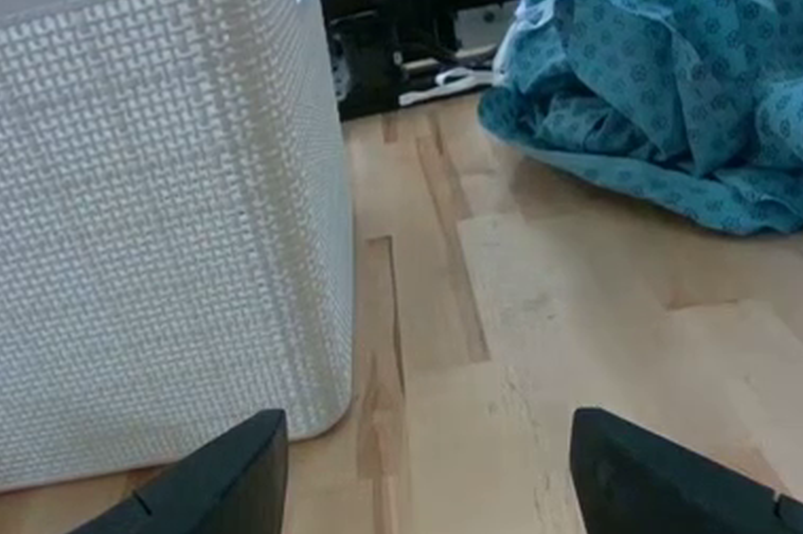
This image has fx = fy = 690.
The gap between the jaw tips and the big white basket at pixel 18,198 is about 209 mm.
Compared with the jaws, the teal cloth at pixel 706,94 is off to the right.
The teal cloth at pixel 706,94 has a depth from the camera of 377 mm.
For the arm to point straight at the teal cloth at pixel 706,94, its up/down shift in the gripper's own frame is 41 mm up.
